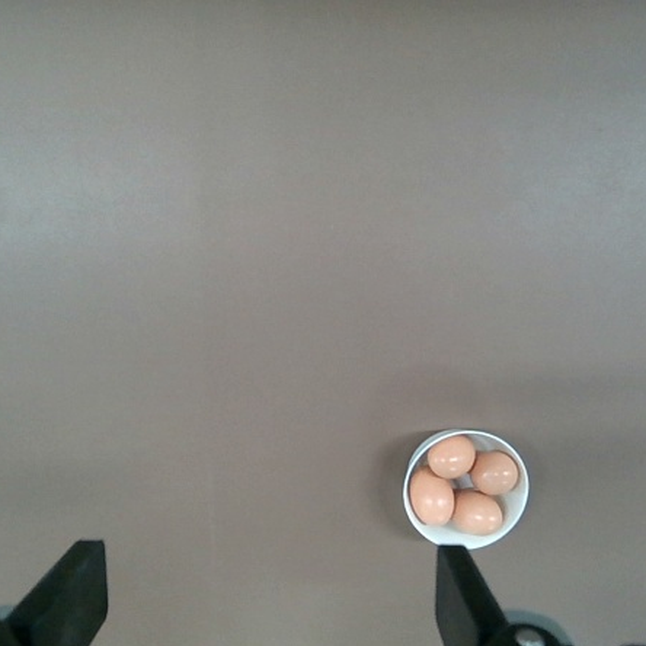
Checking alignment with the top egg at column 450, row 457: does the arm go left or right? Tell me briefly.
Looks like right.
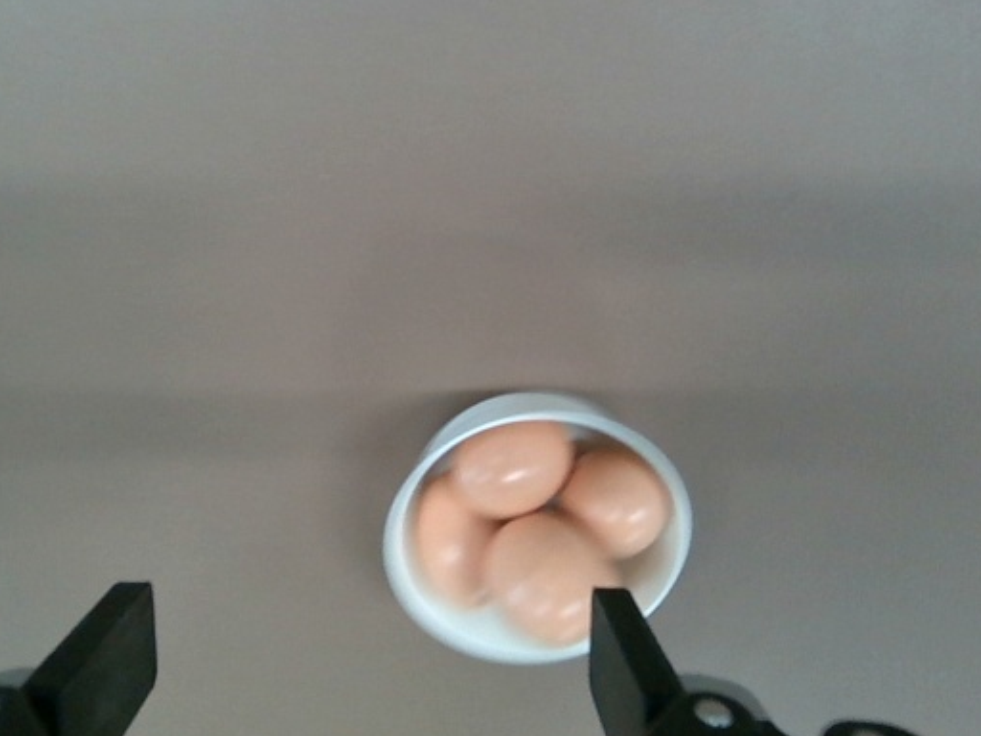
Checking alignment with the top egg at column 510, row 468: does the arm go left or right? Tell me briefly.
Looks like right.
